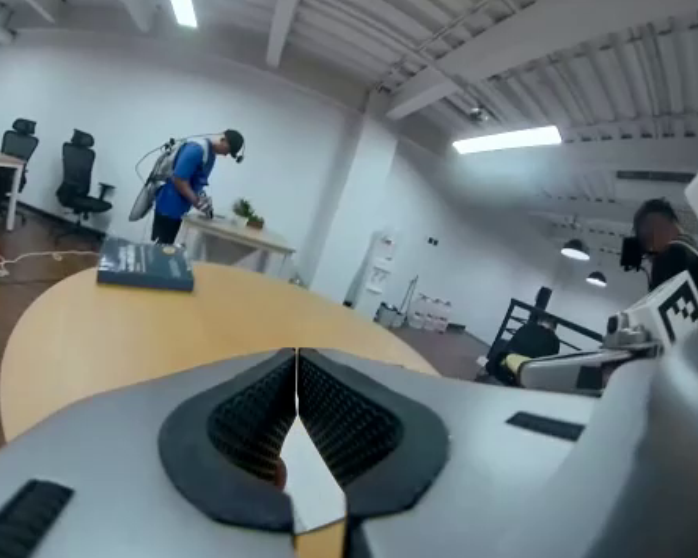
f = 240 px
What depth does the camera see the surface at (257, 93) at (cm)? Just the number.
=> 212.9
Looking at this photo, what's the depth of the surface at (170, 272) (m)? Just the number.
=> 0.523
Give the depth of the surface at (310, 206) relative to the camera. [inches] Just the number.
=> 113.9
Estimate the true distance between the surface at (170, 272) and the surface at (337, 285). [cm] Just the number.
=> 267.3
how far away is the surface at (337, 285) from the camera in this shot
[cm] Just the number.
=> 317.6
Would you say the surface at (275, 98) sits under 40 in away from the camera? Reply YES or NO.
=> NO.
